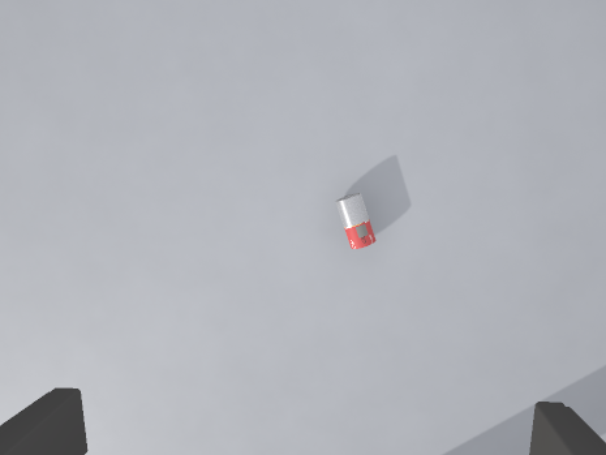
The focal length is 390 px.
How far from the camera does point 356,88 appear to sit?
37.2 centimetres

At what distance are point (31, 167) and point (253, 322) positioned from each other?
279 millimetres

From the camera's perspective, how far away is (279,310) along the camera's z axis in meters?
0.429

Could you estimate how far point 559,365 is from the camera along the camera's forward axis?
0.396 meters

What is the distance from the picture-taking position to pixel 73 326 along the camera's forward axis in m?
0.467

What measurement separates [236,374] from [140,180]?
23.3 cm

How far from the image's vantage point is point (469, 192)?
37.5 centimetres

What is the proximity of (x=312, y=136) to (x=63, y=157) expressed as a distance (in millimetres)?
257

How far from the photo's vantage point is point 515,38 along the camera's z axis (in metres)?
0.342

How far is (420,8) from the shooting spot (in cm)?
35.0

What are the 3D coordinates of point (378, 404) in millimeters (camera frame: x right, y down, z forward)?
(85, 197, 434)

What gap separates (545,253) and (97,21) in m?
0.494

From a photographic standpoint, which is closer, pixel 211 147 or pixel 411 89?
pixel 411 89

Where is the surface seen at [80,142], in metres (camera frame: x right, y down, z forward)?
(-0.224, -0.086, 0.423)

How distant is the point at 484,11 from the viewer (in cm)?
34.2
